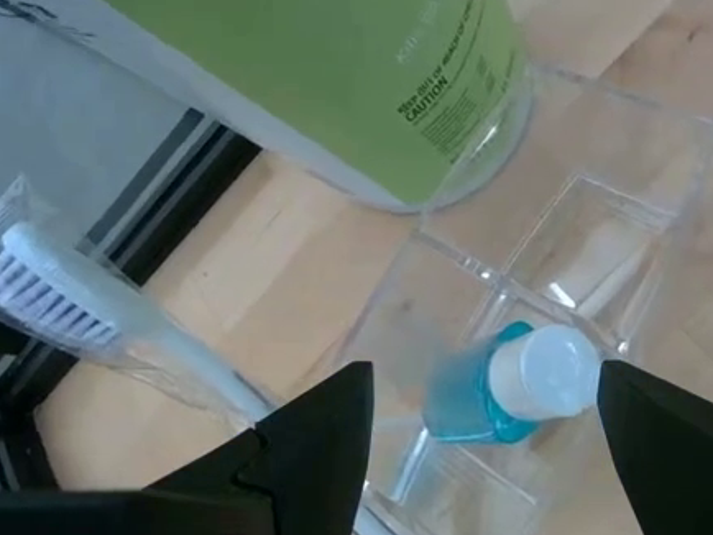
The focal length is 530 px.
Lining up the fingers on the blue white-capped tube at 521,388 means moving them 10 mm to the right and 8 mm down.
The TCP reaches the green container at 331,76 after a tool-frame translation of 37 mm to the left, 60 mm up and 52 mm forward.
The z-distance from the camera to the blue white-capped tube at 521,388 is 122 mm.
